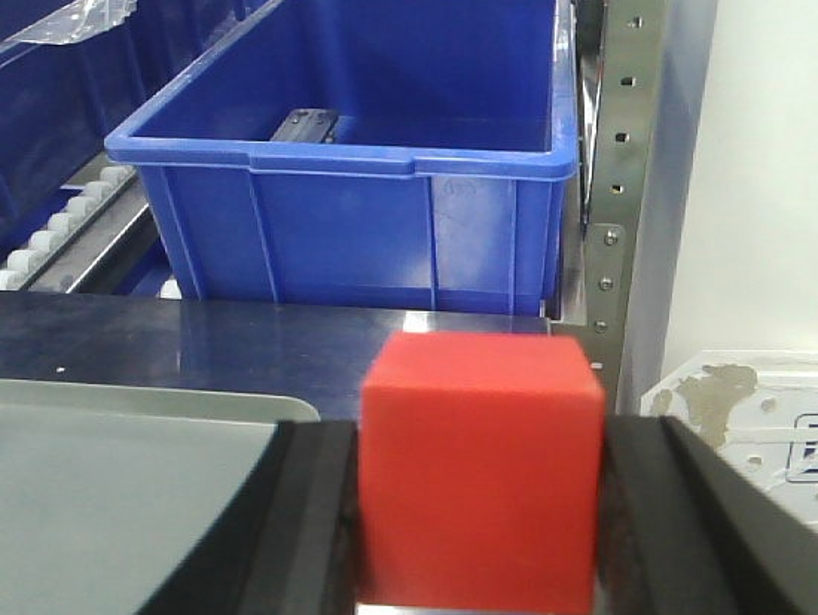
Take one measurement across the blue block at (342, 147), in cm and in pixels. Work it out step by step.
Physical size ≈ 33.7 cm
Opposite edges: (107, 144), (576, 151)
Size in the image = √((576 − 107)² + (151 − 144)²) = 469 px
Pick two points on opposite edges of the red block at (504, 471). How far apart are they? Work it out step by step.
Physical size ≈ 3.4 cm
Opposite edges: (358, 464), (597, 477)
Size in the image = √((597 − 358)² + (477 − 464)²) = 239 px
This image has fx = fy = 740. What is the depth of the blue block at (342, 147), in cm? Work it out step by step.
Depth = focal length × physical size / size in the image = 740 × 33.7 / 469 = 53.2 cm
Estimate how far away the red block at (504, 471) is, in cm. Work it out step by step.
Depth = focal length × physical size / size in the image = 740 × 3.4 / 239 = 10.5 cm
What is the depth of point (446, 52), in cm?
90.8
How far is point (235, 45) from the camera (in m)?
0.72
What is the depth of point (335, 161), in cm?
51.1
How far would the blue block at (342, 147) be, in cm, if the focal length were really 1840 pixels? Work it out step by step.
Depth = focal length × physical size / size in the image = 1840 × 33.7 / 469 = 132.2 cm
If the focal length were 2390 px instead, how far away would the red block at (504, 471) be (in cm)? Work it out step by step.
Depth = focal length × physical size / size in the image = 2390 × 3.4 / 239 = 34.0 cm
